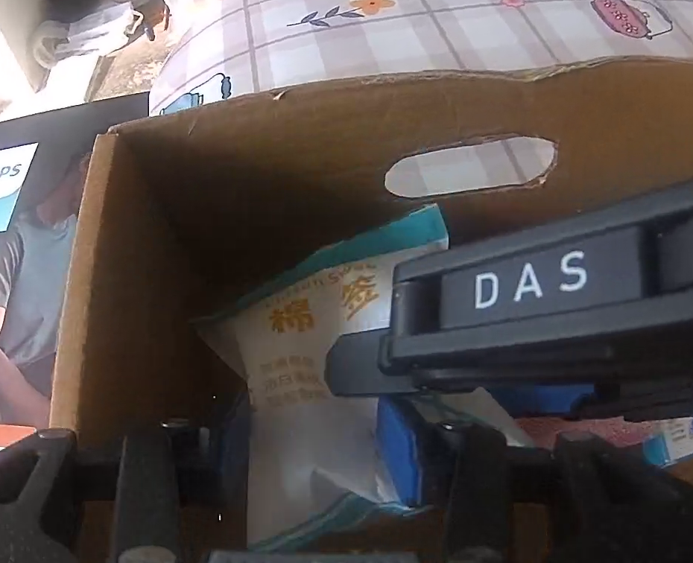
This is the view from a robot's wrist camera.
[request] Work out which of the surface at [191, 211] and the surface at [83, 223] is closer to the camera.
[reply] the surface at [83, 223]
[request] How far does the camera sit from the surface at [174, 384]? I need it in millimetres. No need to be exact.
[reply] 205 mm
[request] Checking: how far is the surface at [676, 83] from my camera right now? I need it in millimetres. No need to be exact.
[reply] 199 mm
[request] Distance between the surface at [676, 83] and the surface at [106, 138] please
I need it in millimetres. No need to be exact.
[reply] 234 mm
